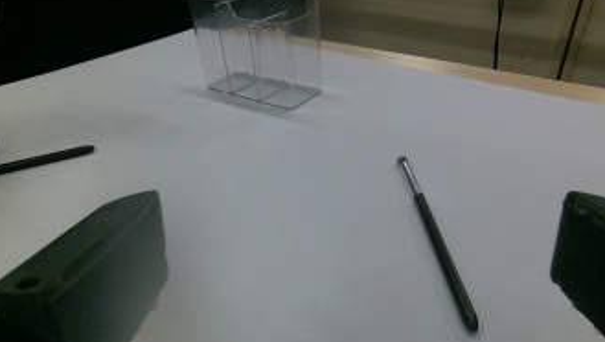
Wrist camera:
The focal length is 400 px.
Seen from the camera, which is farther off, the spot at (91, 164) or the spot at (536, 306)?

The spot at (91, 164), by depth.

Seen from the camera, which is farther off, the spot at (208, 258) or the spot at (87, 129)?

The spot at (87, 129), by depth.

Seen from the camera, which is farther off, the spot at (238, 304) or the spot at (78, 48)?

The spot at (78, 48), by depth.

